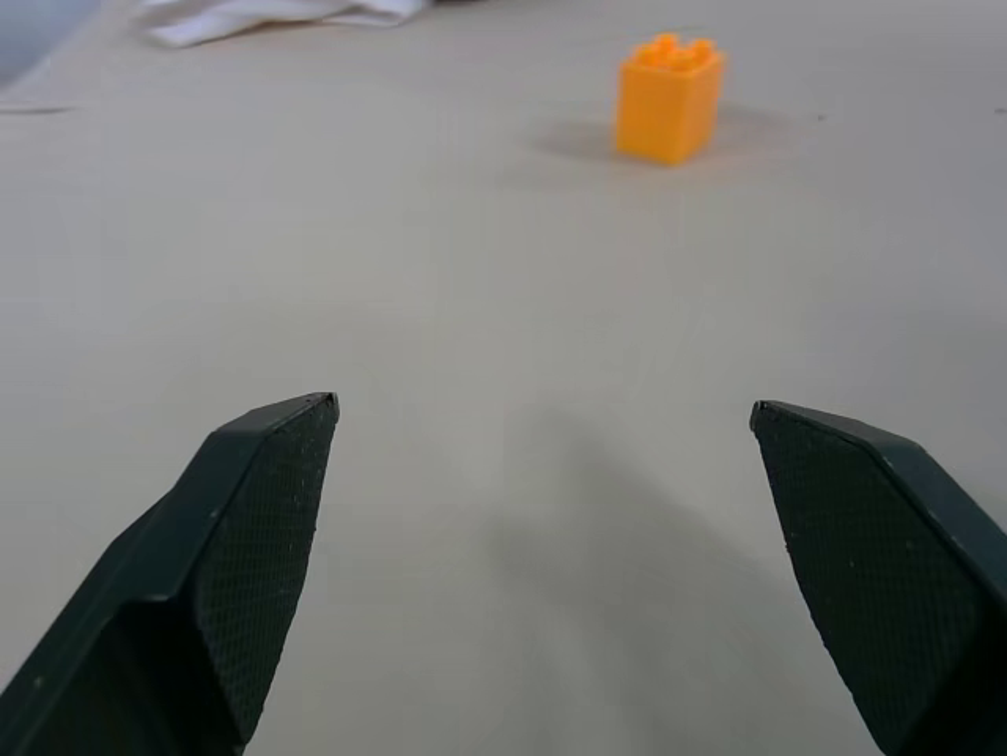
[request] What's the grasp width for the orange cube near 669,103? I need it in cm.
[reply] 4.0 cm
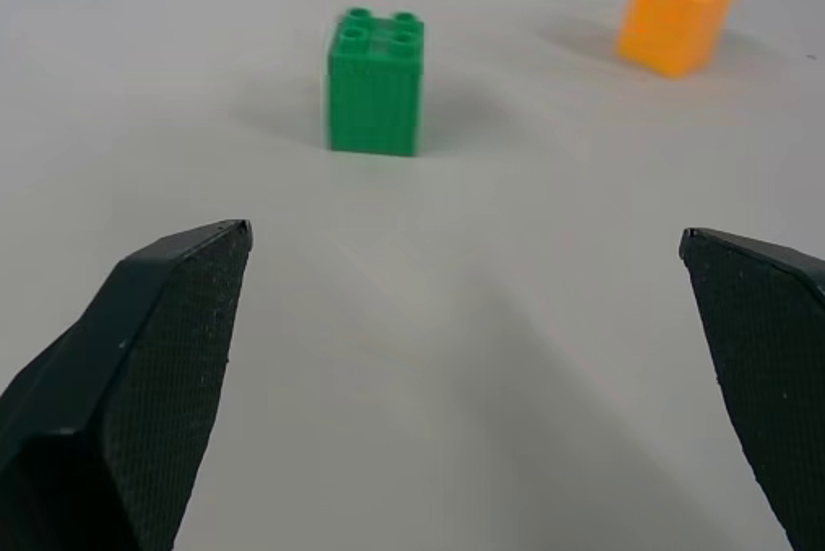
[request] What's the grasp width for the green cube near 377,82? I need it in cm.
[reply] 3.0 cm
